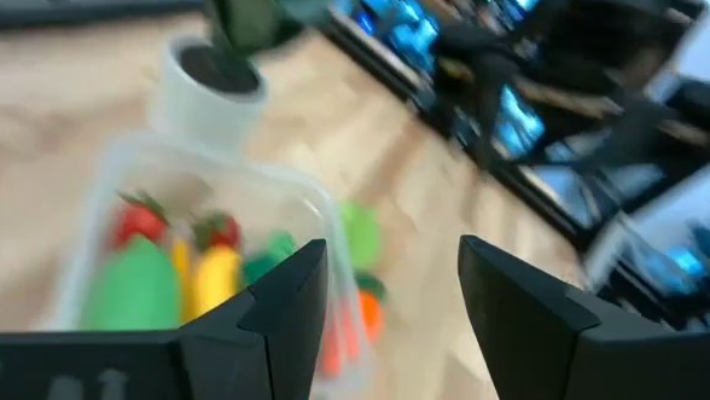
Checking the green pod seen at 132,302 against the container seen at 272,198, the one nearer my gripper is the green pod.
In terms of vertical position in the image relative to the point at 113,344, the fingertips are further up.
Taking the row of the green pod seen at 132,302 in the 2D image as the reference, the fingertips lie above it.
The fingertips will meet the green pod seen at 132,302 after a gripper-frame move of 0.129 m left, 0.073 m down and 0.076 m forward.
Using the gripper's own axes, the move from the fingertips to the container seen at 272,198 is 0.078 m left, 0.063 m down and 0.199 m forward.
